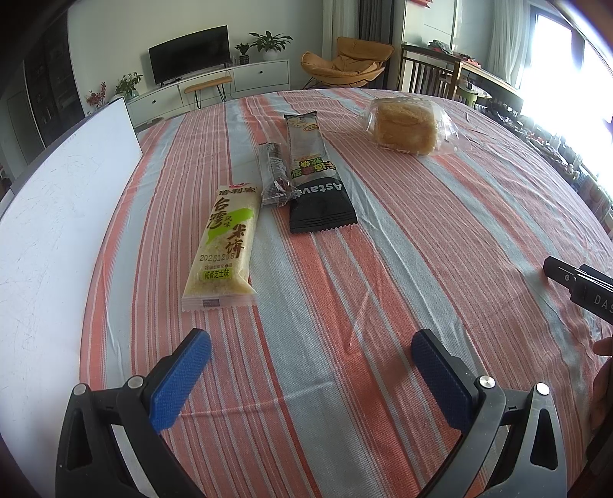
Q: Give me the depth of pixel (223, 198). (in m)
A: 0.151 metres
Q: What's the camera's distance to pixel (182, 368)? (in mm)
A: 79 millimetres
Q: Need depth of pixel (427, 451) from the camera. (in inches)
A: 2.9 inches
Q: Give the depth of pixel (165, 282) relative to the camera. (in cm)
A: 13.0 centimetres
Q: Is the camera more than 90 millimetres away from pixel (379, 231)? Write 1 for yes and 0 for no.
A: 1
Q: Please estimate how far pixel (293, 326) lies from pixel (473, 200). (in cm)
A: 20.2 centimetres
